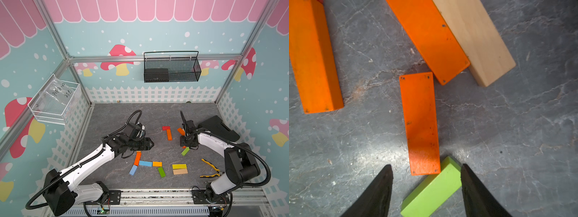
1. Between the orange block located at (421,122) and the spot at pixel (487,179), what's the distance in cm? Reply in plain English.
Looks like 9.8 centimetres.
2. How much distance separates the camera from the spot at pixel (422,15) in cm? Reply in plain English.
9.7 centimetres from the camera.
3. Measure the spot at pixel (530,132) to the green block located at (432,193), straight line. Measure in cm. Reply in plain English.
11.6 centimetres
4. Give the depth of the green block located at (432,193) relative to the camera. Measure in cm. Reply in plain English.
The depth is 12.7 centimetres.
5. From this vantage point, how far off is the spot at pixel (316,90) in cm? Reply in plain English.
About 10.4 centimetres from the camera.
6. Could you estimate how far the orange block located at (421,122) is from the camera in cm? Reply in plain English.
It's roughly 11.1 centimetres from the lens.
